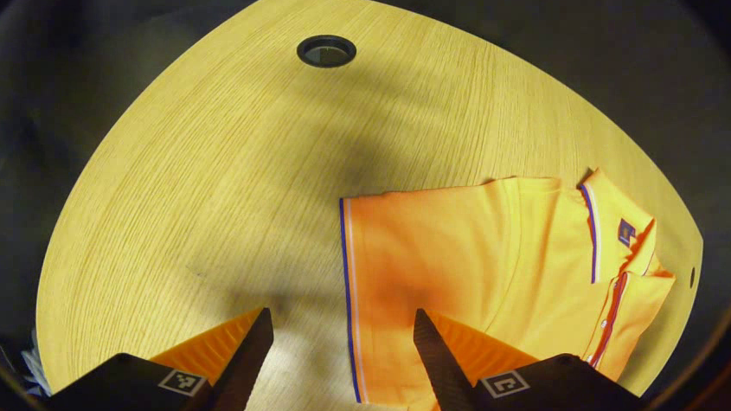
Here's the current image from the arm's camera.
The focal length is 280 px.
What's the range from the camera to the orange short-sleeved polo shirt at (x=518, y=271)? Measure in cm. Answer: The camera sees the orange short-sleeved polo shirt at (x=518, y=271) at a depth of 17.7 centimeters.
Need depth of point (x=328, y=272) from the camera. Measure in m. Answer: The distance from the camera to point (x=328, y=272) is 0.165 meters.
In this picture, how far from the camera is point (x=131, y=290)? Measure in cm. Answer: From the viewpoint of this photo, point (x=131, y=290) is 13.8 centimeters away.
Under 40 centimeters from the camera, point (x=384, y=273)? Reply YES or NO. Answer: YES
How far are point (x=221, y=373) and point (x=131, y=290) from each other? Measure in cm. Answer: Point (x=221, y=373) and point (x=131, y=290) sit about 13.3 centimeters from each other.
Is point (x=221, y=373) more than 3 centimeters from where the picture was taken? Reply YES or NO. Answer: YES
